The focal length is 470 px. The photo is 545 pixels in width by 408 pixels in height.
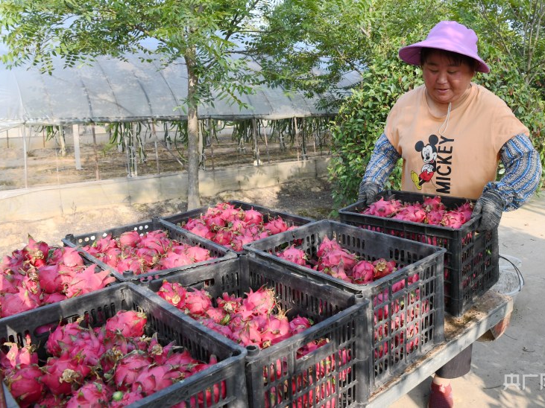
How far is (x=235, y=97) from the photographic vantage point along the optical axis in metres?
5.76

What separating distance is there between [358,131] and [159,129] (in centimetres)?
1694

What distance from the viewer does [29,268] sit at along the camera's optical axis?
6.92 feet

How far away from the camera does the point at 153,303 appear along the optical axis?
1.63 metres

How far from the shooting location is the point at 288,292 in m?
1.88

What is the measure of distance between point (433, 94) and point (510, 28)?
9320mm

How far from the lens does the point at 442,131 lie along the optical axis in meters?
2.61

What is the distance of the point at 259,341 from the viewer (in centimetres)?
155

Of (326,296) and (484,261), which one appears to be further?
(484,261)

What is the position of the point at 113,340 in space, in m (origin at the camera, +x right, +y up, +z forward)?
(-0.51, -0.44, 1.52)

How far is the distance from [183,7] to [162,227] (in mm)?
3522

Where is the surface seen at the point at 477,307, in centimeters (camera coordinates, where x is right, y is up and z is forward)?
(96, -49, 220)

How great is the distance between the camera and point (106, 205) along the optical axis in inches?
417

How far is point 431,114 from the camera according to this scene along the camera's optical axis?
8.80 ft

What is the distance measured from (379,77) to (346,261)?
16.5 ft

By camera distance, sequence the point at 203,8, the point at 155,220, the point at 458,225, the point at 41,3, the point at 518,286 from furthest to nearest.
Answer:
1. the point at 203,8
2. the point at 41,3
3. the point at 518,286
4. the point at 155,220
5. the point at 458,225

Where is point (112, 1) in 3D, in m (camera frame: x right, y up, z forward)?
(-2.00, 2.54, 5.99)

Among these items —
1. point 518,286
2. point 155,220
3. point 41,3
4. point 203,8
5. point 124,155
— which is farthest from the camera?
point 124,155

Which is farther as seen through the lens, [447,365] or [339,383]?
[447,365]

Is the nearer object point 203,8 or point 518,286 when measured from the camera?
point 518,286

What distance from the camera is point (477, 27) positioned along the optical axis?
8485 millimetres

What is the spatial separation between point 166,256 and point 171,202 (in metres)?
9.07

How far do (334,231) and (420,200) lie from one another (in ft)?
2.00
